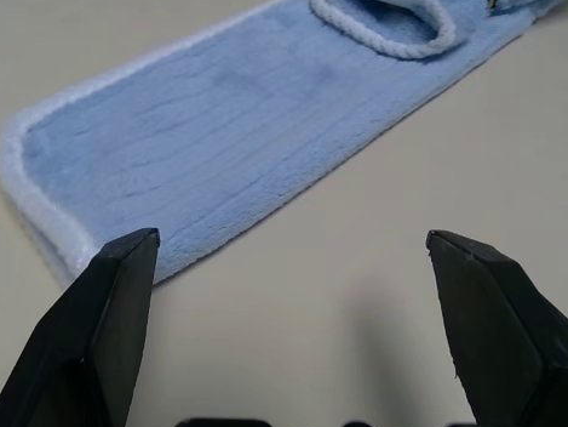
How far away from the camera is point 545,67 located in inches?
8.53

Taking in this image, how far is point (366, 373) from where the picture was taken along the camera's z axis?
0.128m

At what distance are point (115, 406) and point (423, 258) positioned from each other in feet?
0.329

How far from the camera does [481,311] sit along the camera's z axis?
94mm

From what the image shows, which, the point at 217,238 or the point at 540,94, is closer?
the point at 217,238

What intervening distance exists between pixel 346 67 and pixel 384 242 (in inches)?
3.05

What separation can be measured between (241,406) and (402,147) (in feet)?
0.353

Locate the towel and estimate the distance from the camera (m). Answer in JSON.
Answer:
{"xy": [250, 130], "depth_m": 0.165}

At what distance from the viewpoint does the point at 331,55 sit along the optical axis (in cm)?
19.6

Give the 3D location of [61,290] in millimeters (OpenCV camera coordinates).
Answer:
(-63, 22, 131)

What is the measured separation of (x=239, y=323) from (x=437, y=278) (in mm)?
53

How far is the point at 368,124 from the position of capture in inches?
6.87

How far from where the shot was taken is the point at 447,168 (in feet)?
0.571

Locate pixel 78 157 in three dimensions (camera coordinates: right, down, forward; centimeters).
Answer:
(-6.7, -1.8, 15.0)

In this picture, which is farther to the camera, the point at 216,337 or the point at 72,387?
the point at 216,337

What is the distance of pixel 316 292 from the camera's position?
140mm

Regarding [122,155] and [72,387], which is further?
[122,155]

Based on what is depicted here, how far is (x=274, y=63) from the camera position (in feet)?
0.620
